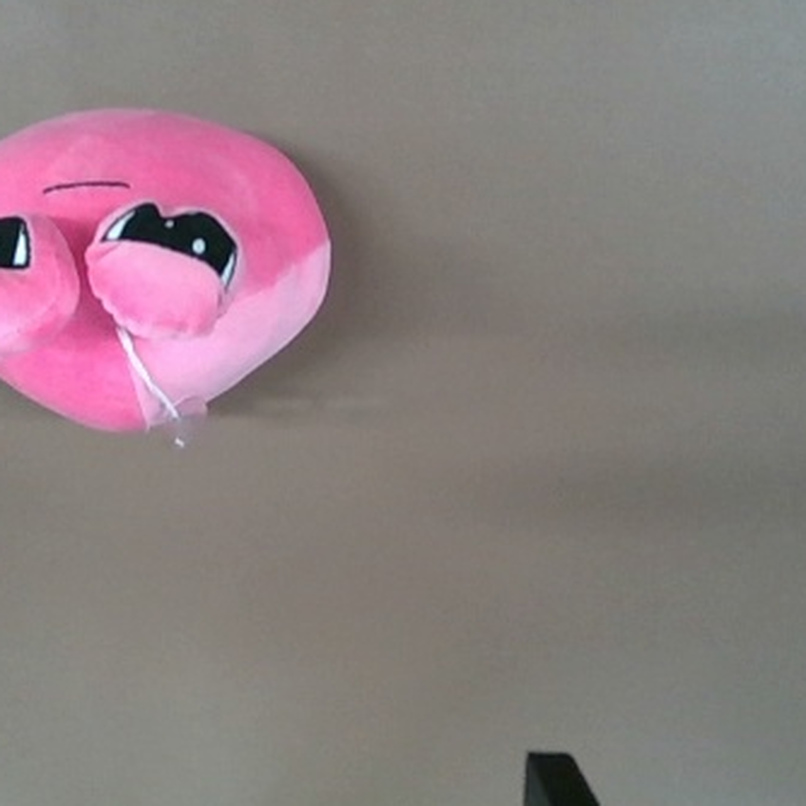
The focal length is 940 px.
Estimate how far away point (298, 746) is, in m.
0.631
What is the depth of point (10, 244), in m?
0.335
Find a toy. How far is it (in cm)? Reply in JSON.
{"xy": [126, 259], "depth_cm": 32.8}
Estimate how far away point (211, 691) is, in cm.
61.6
